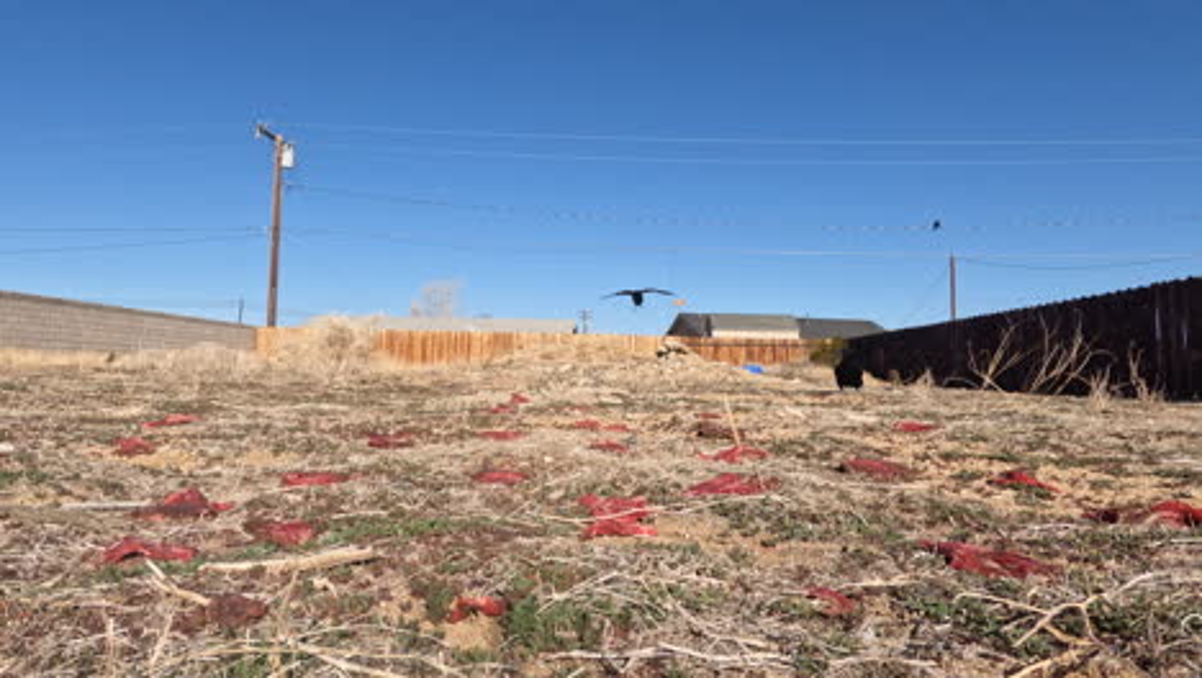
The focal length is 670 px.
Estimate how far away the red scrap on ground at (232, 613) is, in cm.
183.3
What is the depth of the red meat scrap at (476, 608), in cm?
191.9
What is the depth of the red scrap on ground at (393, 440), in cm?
520.7
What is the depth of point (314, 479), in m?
3.62
